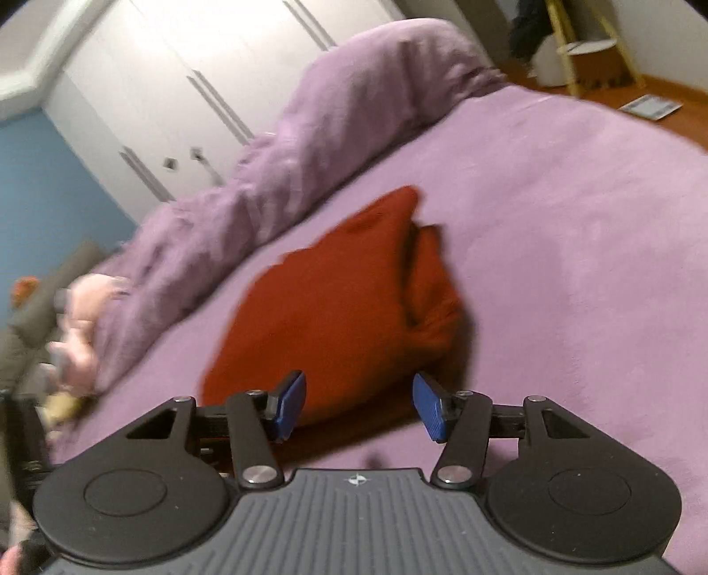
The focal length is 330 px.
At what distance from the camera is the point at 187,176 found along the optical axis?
2.043 metres

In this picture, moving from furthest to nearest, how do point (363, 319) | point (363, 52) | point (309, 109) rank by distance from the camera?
point (309, 109)
point (363, 52)
point (363, 319)

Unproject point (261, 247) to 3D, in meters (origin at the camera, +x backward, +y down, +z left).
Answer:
(-0.645, -0.108, 0.195)

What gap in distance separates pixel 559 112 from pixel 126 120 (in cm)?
266.3

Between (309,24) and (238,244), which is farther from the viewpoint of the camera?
(309,24)

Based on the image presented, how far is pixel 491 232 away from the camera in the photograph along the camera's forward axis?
0.822 ft

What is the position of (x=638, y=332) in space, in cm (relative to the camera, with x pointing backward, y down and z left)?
(-11.6, 1.5, -13.5)

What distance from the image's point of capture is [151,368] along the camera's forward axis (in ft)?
1.998

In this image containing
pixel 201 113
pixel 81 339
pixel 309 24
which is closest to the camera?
pixel 81 339

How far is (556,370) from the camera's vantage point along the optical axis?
0.139 metres

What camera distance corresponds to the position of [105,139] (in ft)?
5.824

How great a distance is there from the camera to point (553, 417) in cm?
7.5

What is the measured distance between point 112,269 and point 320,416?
4.416 ft

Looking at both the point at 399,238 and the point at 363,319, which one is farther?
the point at 399,238

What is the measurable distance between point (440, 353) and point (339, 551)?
0.123 m

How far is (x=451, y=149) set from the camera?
40.9 centimetres

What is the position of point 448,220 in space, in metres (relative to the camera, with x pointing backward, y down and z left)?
(-0.304, -0.078, -0.088)

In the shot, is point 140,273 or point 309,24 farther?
point 309,24

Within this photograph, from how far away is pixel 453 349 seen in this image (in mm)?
197

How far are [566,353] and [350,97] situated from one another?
1.752 feet

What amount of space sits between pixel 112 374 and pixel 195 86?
1923mm

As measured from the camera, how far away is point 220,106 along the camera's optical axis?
177.0 centimetres

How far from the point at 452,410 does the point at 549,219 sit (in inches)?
7.57
